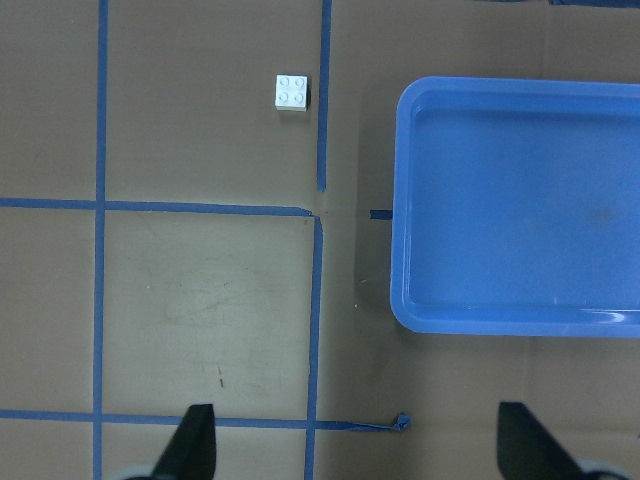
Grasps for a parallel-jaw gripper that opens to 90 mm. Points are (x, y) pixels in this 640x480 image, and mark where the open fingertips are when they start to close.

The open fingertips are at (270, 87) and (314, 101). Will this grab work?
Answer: Yes

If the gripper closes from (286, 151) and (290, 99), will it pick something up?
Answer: No

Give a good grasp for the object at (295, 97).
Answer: [[267, 94], [316, 95]]

